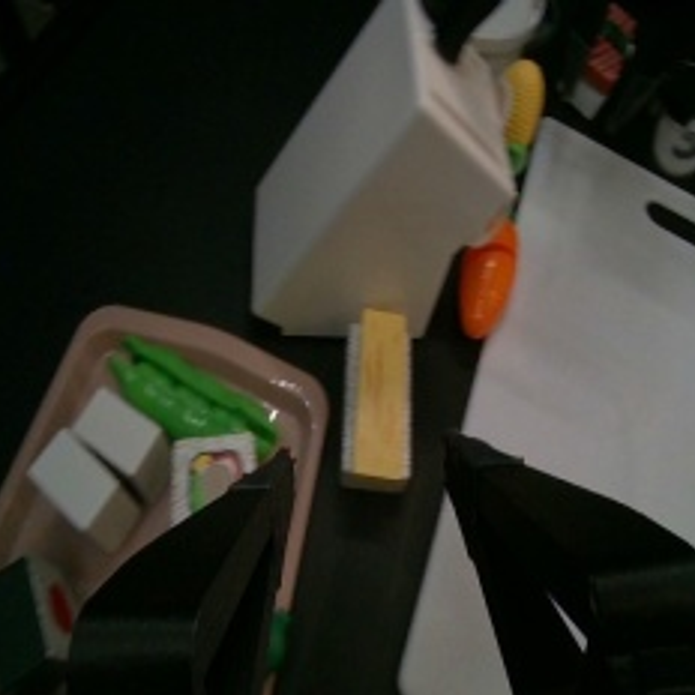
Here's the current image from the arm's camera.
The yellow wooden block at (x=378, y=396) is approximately 35 mm in width.
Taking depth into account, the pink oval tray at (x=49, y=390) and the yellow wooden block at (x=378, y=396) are 181 mm apart.
